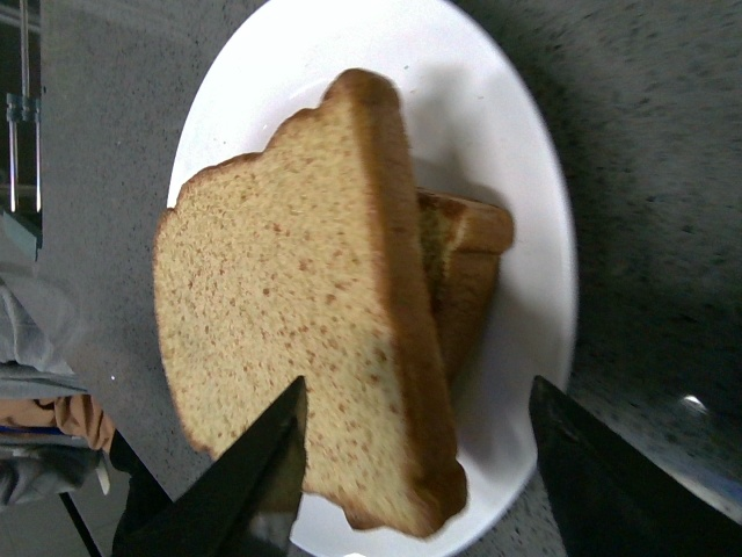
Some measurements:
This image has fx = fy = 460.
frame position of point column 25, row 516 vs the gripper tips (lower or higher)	lower
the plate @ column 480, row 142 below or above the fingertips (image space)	above
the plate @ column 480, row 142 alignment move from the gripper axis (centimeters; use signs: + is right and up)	2, 4
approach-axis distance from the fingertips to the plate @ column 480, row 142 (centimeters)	6
